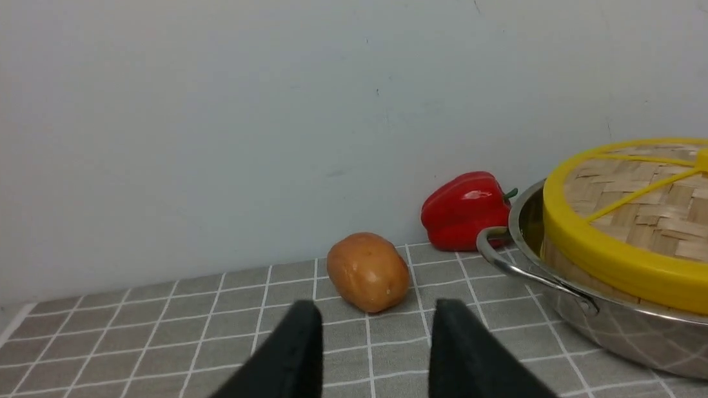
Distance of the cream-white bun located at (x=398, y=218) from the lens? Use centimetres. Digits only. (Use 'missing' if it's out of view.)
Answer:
missing
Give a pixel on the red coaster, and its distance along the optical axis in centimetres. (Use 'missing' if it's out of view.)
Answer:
missing
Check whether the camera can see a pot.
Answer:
Yes.
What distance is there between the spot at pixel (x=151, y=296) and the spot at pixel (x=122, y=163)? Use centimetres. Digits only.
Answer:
13.6
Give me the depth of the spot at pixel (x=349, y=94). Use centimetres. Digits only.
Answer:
56.1
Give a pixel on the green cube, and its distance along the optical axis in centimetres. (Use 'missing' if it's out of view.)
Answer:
missing
